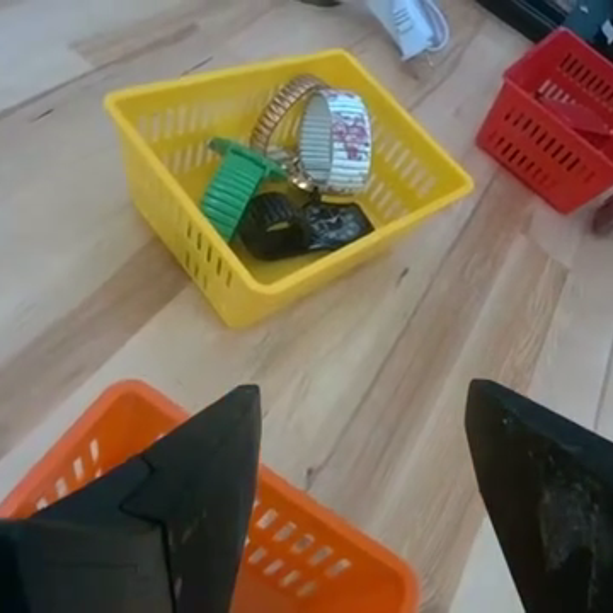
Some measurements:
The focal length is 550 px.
Q: If the image were flipped top to bottom before planning, on which side, left or right, would the yellow bin near [171, 113] appear?
A: left
Q: If you were aiming the camera, would you swing it right or left to put the yellow bin near [171, 113] dead centre?
A: left
